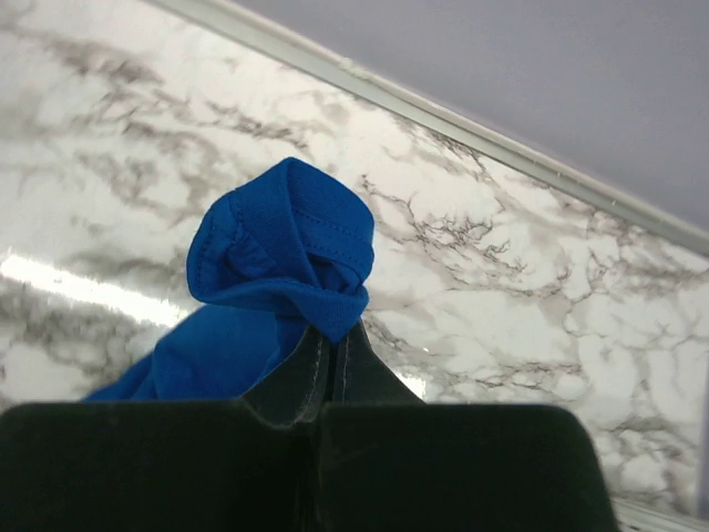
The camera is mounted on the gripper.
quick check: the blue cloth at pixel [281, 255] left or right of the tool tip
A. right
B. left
B.
